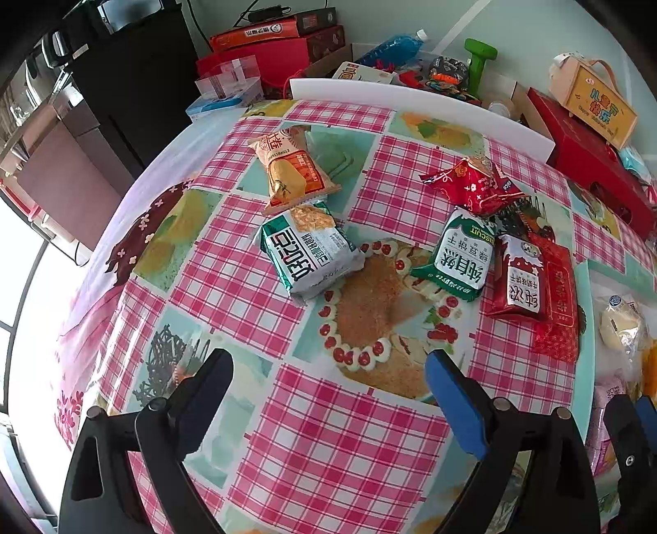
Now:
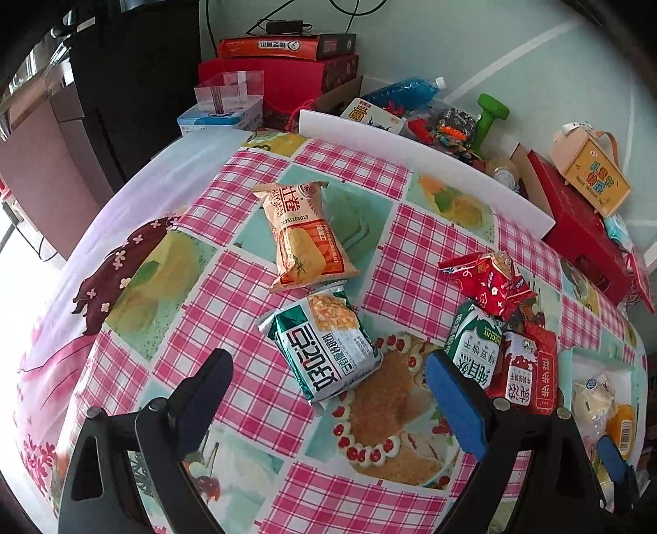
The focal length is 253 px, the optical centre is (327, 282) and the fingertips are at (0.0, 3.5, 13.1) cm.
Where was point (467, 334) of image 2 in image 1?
[451, 231]
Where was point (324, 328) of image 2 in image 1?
[304, 230]
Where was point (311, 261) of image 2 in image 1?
[294, 183]
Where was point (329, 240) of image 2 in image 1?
[308, 164]
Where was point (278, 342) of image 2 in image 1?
[265, 247]
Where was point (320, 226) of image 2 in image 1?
[300, 155]
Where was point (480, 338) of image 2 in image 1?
[467, 235]
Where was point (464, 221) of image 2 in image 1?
[450, 143]
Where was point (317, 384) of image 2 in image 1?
[295, 275]
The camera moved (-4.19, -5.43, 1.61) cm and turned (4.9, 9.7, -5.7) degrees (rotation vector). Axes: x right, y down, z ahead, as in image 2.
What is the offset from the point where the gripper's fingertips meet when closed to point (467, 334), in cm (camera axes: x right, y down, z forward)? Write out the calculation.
In image 1: (451, 231)
Lens distortion: too large to triangulate
Depth by eye ≈ 16.6 cm
Right of the camera ≈ 10.5 cm
Down from the camera ≈ 3.9 cm
Offset = (right, down, depth) - fingertips = (10.5, 3.9, 16.6) - (0.0, 3.5, 13.1) = (10.5, 0.4, 3.5) cm
Would the fingertips close on that exact spot? no
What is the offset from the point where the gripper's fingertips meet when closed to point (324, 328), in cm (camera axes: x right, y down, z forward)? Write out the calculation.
In image 1: (304, 230)
Lens distortion: small
Without the rotation = (304, 230) rotated by (-4.9, -9.7, 5.7) degrees = (265, 247)
Disparity in y = 247 - 328 = -81 px
Pixels from centre = 247 - 282 = -35 px
Depth = (focal length · move down - pixels from centre · move ahead) / disparity = (253 · (-5.43) - (-35) · 1.61) / (-81) = (-1373.79 - (-56.35)) / (-81) = -1317.44 / (-81) = 16.3 cm
Right of the camera = (x - centre x) · depth / focal length = (324 - 327) · 16.3 / 253 = -0.2 cm
Down from the camera = (y - centre y) · depth / focal length = (328 - 282) · 16.3 / 253 = 3.0 cm
Offset = (right, down, depth) - fingertips = (-0.2, 3.0, 16.3) - (0.0, 3.5, 13.1) = (-0.2, -0.5, 3.2) cm
Would the fingertips close on that exact spot? no
